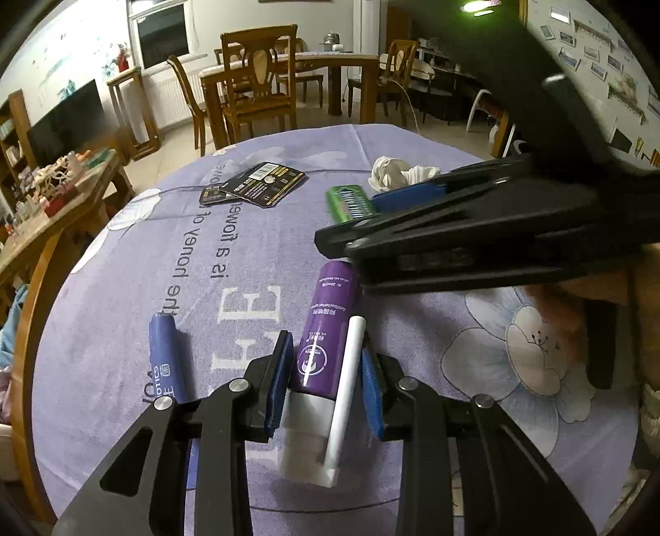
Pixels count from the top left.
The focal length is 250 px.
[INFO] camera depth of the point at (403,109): 231.4 centimeters
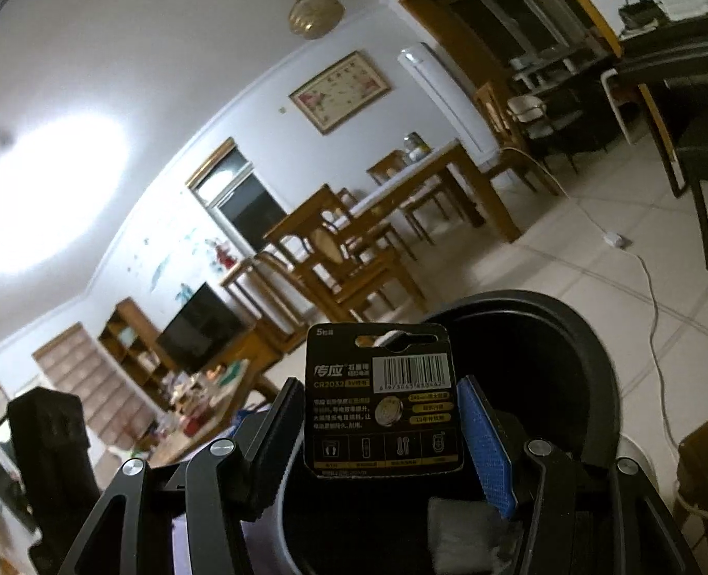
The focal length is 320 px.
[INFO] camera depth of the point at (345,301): 186.3 centimeters
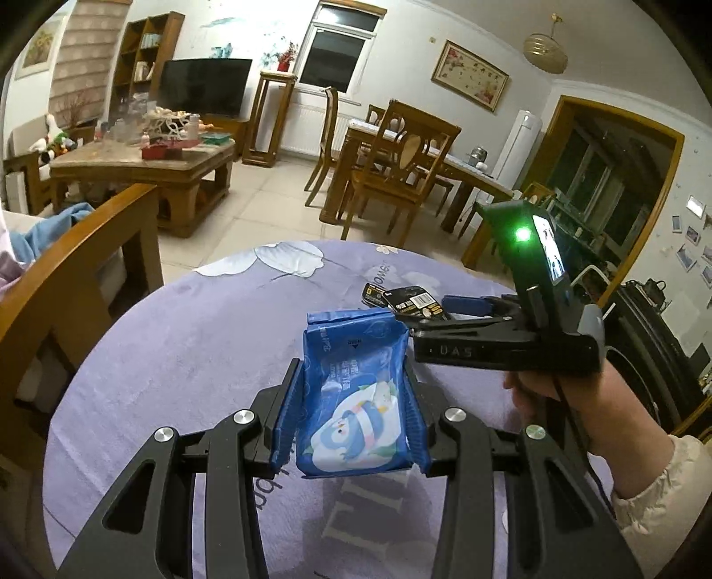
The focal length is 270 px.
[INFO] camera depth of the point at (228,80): 214.1 centimeters
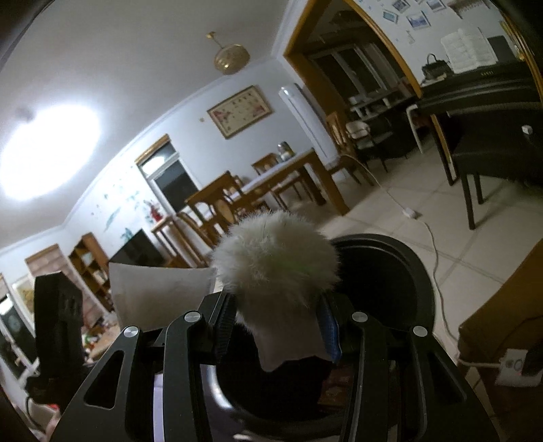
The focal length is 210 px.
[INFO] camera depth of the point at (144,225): 349.7 centimeters
